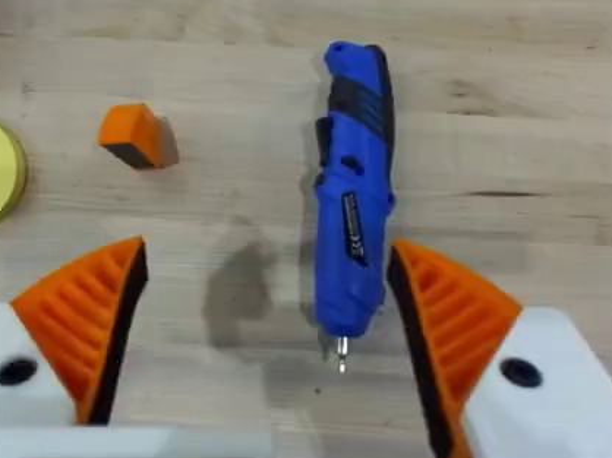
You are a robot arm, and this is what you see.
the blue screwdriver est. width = 50 mm
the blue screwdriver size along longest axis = 199 mm
